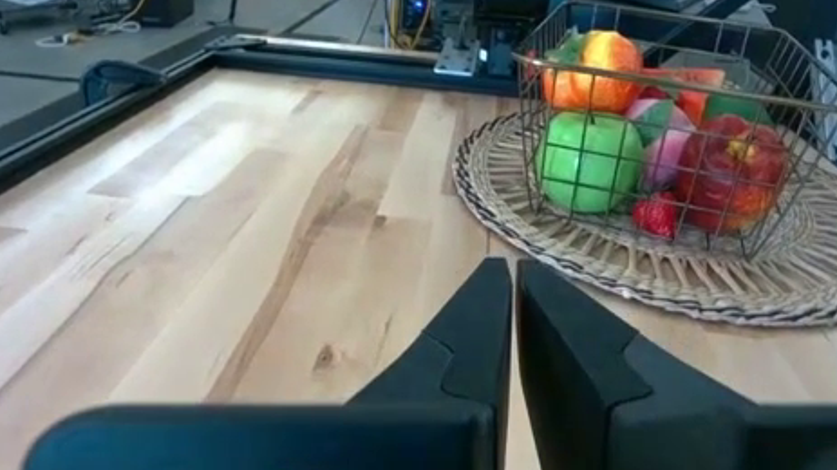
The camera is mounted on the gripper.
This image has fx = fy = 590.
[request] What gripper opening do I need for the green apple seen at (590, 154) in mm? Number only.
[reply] 63
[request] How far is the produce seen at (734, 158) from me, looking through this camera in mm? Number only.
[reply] 346
